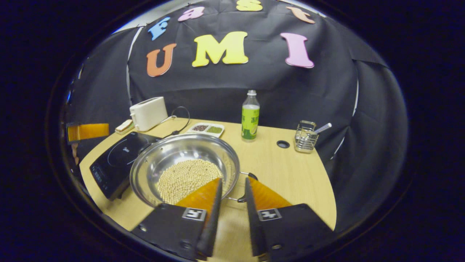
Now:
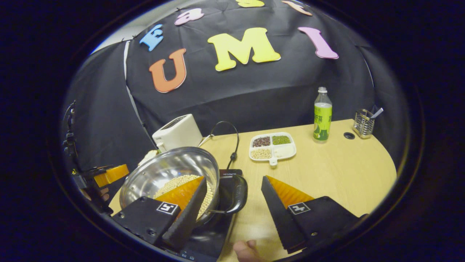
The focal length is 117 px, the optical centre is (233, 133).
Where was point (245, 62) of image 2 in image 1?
[216, 62]
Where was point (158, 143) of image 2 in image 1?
[132, 113]
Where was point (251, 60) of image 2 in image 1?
[221, 61]
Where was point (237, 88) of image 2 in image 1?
[203, 83]
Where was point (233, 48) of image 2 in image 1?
[210, 49]
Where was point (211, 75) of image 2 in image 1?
[188, 68]
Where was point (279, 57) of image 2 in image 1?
[246, 61]
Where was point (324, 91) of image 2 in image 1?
[253, 94]
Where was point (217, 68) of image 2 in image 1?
[193, 64]
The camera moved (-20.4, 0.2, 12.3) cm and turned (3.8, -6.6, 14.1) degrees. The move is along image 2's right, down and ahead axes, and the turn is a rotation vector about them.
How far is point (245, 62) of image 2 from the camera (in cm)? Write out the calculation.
Same point in image 1: (216, 62)
Lens distortion: too large to triangulate
Depth by eye ≈ 49.8 cm
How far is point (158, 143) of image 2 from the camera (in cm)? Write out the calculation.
Same point in image 1: (132, 113)
Lens distortion: too large to triangulate
Depth by eye ≈ 39.2 cm
